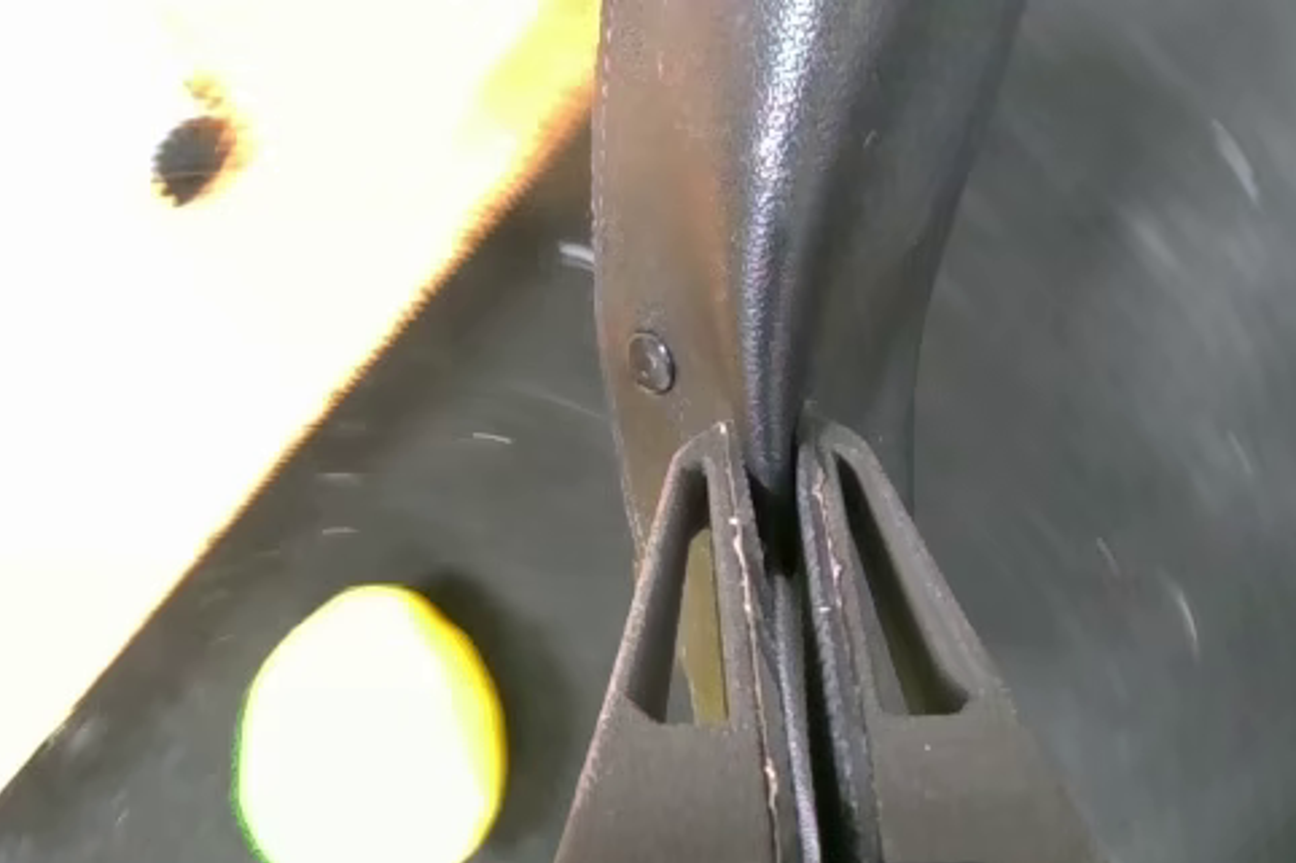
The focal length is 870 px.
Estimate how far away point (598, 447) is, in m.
0.265
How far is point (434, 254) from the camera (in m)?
0.259
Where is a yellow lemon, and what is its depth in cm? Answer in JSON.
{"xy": [369, 746], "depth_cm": 22.9}
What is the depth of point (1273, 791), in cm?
25.2
